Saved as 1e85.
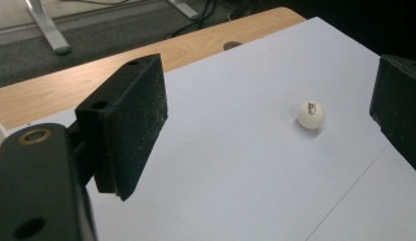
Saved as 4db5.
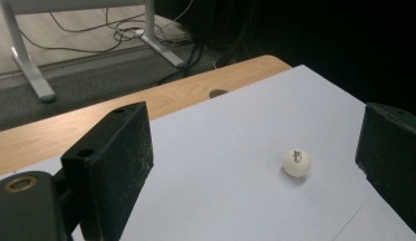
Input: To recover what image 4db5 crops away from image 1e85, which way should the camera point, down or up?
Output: Down.
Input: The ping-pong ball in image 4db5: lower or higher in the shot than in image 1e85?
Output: Lower.
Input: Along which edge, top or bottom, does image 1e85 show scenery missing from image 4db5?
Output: Bottom.
